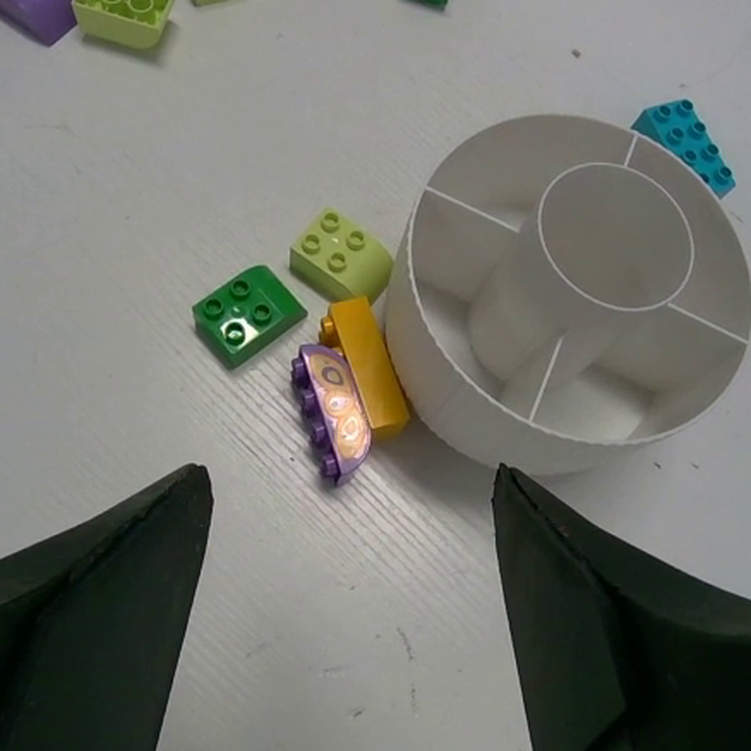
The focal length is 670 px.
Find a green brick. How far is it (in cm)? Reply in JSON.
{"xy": [251, 311], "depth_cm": 32.0}
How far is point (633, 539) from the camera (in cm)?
34.0
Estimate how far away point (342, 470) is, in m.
0.294
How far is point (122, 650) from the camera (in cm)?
10.1
